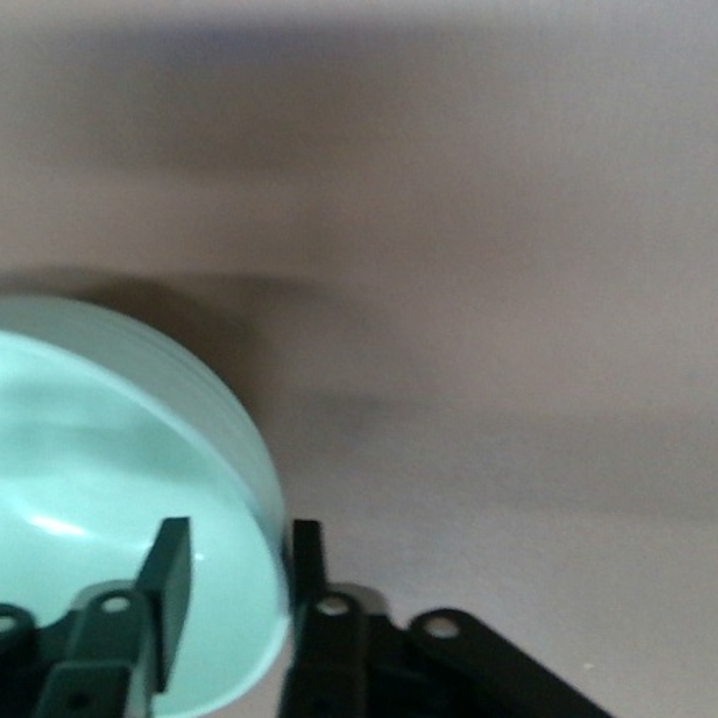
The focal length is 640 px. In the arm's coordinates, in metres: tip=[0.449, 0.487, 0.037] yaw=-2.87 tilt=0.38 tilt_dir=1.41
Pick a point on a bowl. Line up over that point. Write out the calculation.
Bowl: pixel (2, 472)
Going straight down, the gripper lands at: (271, 454)
Error right in the image: about -0.086 m
Error up in the image: about -0.006 m
Image right, in the arm's axes = (cos(yaw), sin(yaw)) = (cos(-2.87), sin(-2.87)) = (-0.963, -0.268)
Image up, in the arm's axes = (-sin(yaw), cos(yaw)) = (0.268, -0.963)
Move = error right * image right + error up * image up = -0.086 * (-0.963, -0.268) + (-0.006) * (0.268, -0.963) = (0.081, 0.029) m
Goal = tip + move = (0.449, 0.487) + (0.081, 0.029) = (0.530, 0.516) m
Distance to move = sqrt(0.081^2 + 0.029^2) = 0.086 m
Already lined up (within 0.02 m)? 0.086 >= 0.02, so no
